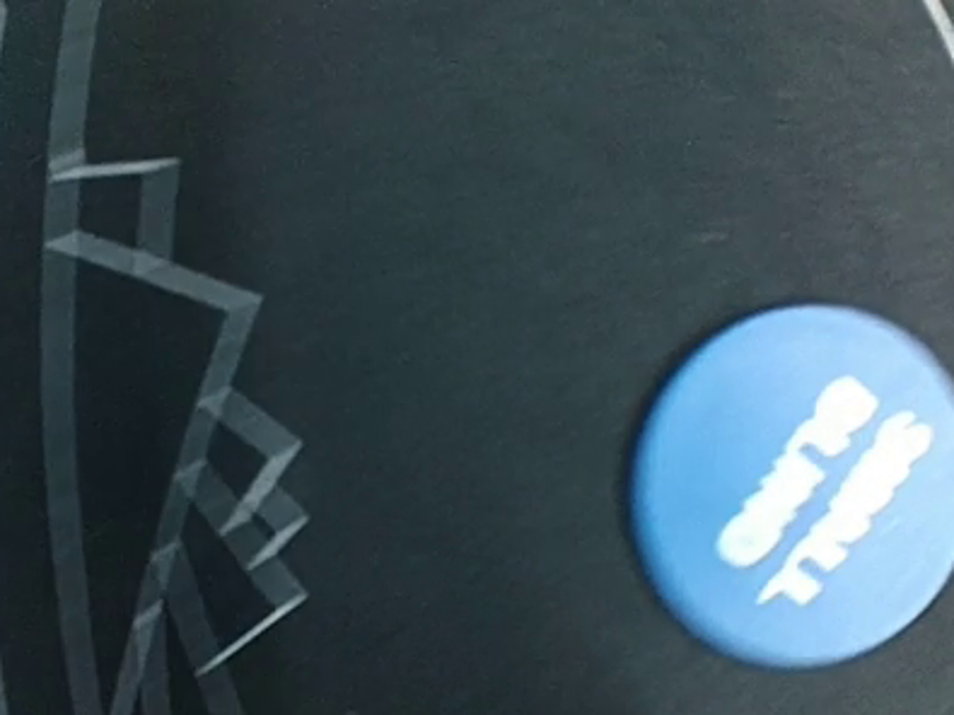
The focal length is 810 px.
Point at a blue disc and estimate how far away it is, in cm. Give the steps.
Position in the image: (805, 467)
Edges: (804, 307), (804, 665)
Apparent size = 665 - 307 = 358 px
Real size ≈ 4.8 cm
Distance = focal length · real size / apparent size = 810 · 4.8 / 358 = 10.9 cm
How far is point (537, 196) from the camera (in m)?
0.10
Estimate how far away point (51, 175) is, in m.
0.10
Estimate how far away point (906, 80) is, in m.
0.10
